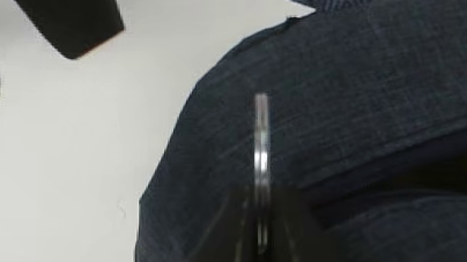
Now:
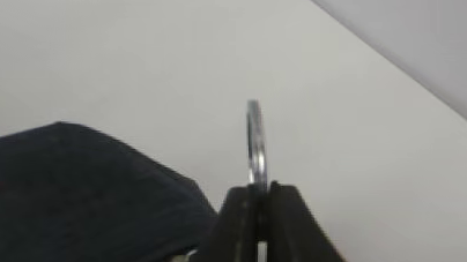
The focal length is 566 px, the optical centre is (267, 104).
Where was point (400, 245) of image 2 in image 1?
out of view
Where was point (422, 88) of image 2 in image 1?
out of view
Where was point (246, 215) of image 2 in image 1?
on the gripper
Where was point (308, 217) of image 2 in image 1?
on the gripper
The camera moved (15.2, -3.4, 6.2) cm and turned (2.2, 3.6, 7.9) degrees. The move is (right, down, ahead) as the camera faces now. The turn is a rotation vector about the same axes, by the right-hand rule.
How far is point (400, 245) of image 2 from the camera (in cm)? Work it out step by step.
In image 1: out of view, so can't triangulate
Depth by eye ≈ 32.4 cm
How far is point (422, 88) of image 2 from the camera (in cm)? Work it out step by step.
In image 1: out of view, so can't triangulate
Depth by eye ≈ 40.2 cm
